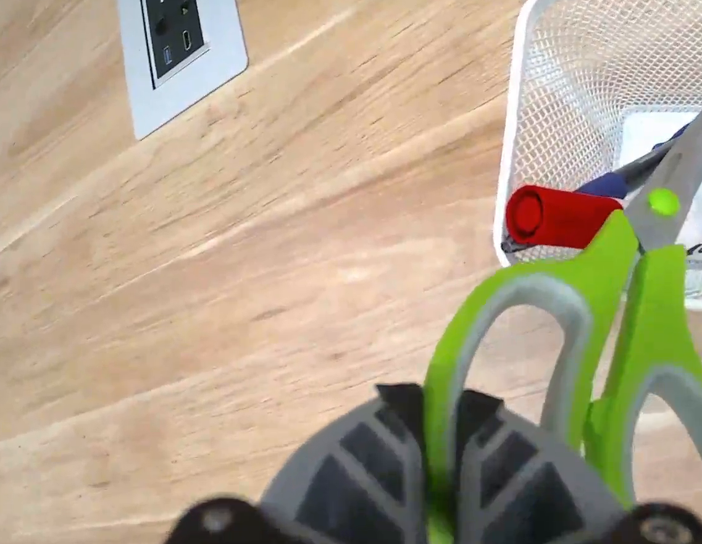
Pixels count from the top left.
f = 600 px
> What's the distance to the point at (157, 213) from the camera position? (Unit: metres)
about 0.446 m
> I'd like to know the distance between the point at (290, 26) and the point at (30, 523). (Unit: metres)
about 0.494 m
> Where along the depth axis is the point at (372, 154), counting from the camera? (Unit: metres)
about 0.341 m
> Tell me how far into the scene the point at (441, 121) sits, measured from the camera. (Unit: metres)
about 0.316 m
